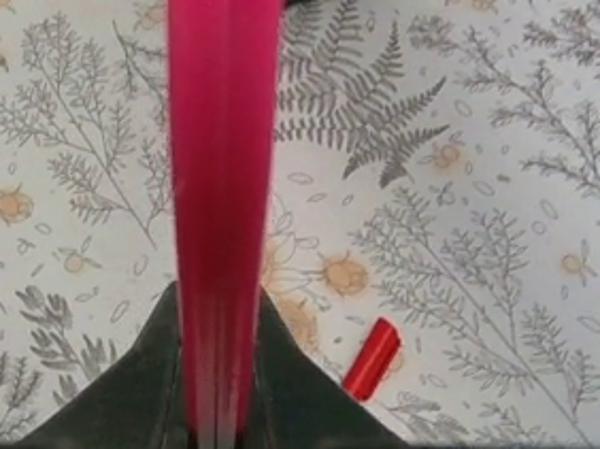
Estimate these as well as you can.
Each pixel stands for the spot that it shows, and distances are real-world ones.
Question: What is the Euclidean distance between pixel (288, 181) and pixel (77, 326)? No need to be exact. Answer in a sentence.
Answer: Going straight from pixel (288, 181) to pixel (77, 326) covers 0.13 metres.

Question: Taking 0.9 metres as the threshold, is pixel (526, 384) beyond it from the camera? Yes or no?
Answer: no

Question: How much distance separates the camera from the red cap at (369, 356)? No need to be exact. Answer in a sentence.
Answer: The red cap at (369, 356) has a depth from the camera of 0.38 metres.

Question: What's the camera's distance to pixel (352, 339)? No need to be exact. Answer in a sentence.
Answer: Pixel (352, 339) sits 0.39 metres from the camera.

